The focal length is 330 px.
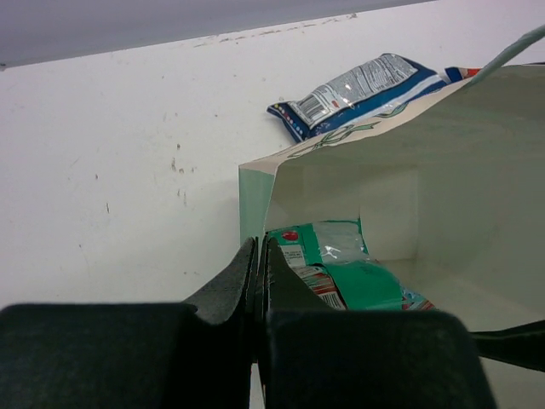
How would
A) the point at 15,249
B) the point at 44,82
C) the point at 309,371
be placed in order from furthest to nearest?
the point at 44,82
the point at 15,249
the point at 309,371

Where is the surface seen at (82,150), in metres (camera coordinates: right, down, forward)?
(-0.255, -0.074, 0.429)

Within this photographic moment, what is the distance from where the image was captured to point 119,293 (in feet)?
1.158

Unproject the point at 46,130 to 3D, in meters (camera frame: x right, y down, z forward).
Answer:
(-0.309, -0.102, 0.438)

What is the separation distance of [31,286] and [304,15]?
57.2cm

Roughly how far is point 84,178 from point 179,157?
11.8 cm

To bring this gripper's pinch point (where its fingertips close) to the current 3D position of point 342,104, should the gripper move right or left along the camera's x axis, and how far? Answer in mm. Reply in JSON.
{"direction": "right", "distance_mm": 91}

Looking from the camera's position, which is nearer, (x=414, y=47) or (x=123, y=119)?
(x=123, y=119)

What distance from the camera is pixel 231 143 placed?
1.465 ft

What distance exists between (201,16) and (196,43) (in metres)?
0.059

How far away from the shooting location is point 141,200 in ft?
1.319

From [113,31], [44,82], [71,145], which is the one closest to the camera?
[71,145]

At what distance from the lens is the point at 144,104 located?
0.467 metres

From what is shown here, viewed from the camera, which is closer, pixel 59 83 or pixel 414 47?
pixel 59 83

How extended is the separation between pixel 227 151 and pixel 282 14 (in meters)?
0.303

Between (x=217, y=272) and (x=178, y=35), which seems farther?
(x=178, y=35)

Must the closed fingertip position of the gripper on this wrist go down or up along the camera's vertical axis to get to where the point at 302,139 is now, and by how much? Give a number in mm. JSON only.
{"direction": "up", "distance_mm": 112}

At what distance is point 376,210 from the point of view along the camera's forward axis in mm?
365

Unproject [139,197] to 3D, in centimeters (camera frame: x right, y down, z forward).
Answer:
(-16.9, -1.2, 40.4)

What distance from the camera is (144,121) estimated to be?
45.4 centimetres

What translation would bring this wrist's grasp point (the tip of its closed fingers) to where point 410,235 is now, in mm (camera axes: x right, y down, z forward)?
(155, 7, 220)

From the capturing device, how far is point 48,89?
1.538 ft

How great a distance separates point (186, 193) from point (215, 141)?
8.6 centimetres

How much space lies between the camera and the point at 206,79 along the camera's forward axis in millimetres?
495

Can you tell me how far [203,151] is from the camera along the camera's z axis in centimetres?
43.8

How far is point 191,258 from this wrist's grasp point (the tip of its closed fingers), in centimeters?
24.5

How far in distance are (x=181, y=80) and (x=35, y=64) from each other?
0.219 meters
